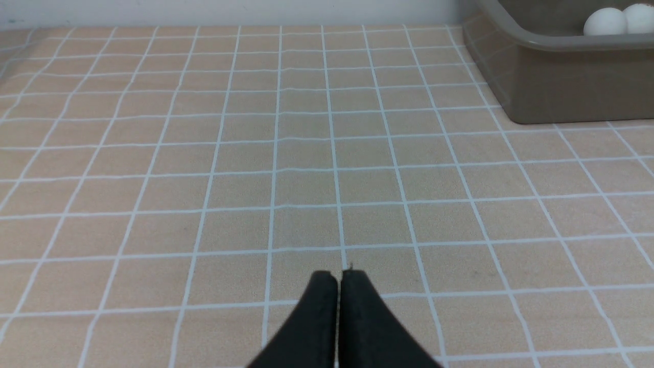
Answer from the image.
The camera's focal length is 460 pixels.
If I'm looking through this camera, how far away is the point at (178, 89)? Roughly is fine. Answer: 42 cm
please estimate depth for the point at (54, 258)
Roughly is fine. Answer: 28 cm
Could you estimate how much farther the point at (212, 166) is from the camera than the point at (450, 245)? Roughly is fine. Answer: 5 cm
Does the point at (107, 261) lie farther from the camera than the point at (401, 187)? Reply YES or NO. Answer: NO
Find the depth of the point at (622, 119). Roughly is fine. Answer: 40 cm
